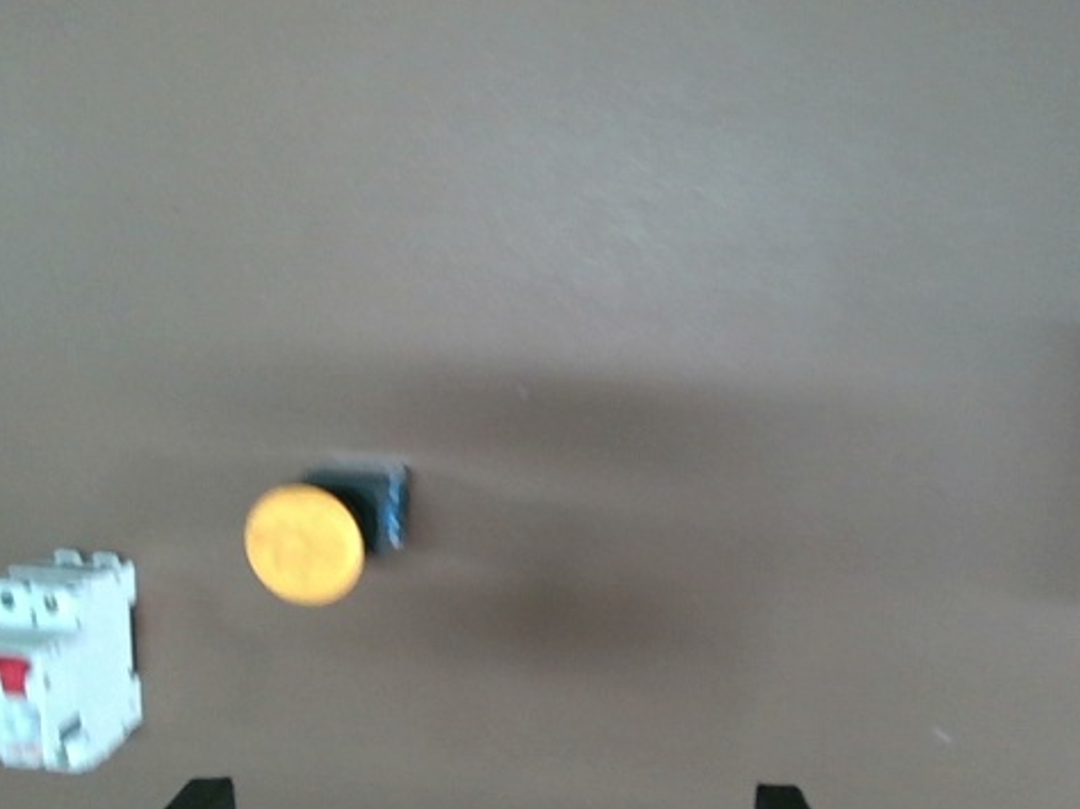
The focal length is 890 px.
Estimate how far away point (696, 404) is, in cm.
35.0
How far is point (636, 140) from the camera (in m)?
0.33
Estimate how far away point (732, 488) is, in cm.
35.6
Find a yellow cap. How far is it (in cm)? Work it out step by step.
Pixel: (306, 541)
Edges: (244, 545), (363, 545)
Apparent span = 363 - 244 = 119 px
Real span ~ 3.9 cm
Distance = focal length * real span / apparent span = 890 * 3.9 / 119 = 29.2 cm
